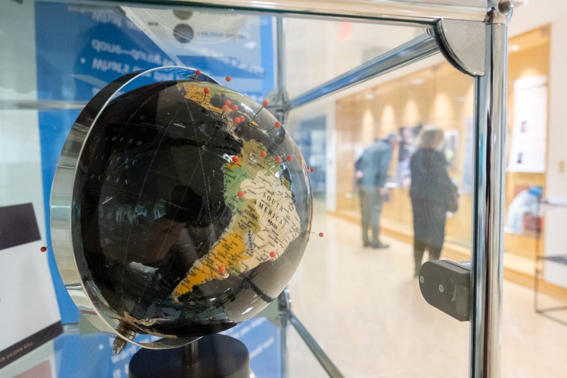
Judging from the image, the white paper on wall @ (529, 126) is about 0.85 metres long.
From the lens, the white paper on wall @ (529, 126) is about 4.61 metres away.
